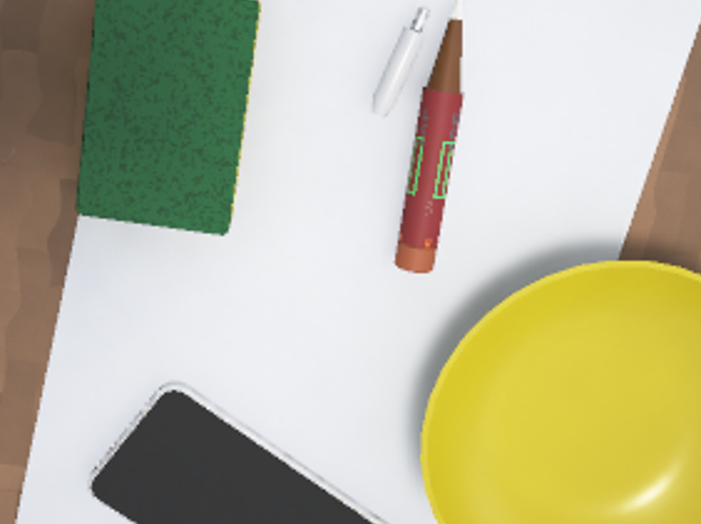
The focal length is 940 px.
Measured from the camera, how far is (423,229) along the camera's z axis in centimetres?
42.7

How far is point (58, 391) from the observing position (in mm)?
457

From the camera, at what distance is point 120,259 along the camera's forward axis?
441 mm

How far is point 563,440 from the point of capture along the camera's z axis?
47.6 cm

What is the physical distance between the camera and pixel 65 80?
0.42 metres

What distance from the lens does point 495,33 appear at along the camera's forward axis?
42.4 cm

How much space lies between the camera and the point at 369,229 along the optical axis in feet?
1.46

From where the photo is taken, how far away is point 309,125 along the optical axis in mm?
430
